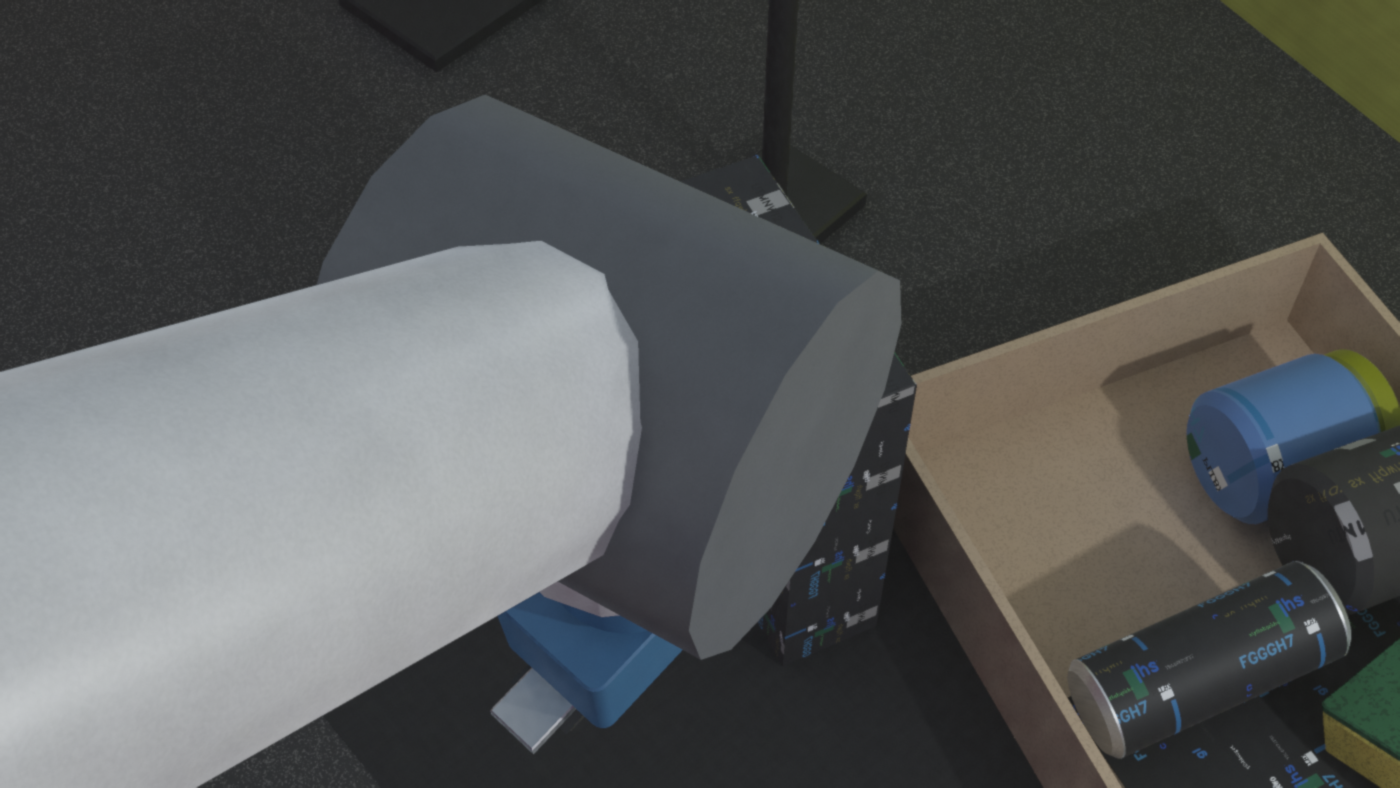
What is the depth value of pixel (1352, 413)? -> About 950 millimeters
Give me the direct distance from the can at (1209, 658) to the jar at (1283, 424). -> About 158 millimeters
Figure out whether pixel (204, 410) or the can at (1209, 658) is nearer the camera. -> Pixel (204, 410)
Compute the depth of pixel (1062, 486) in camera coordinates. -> About 1010 millimeters
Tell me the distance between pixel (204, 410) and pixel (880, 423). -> About 584 millimeters
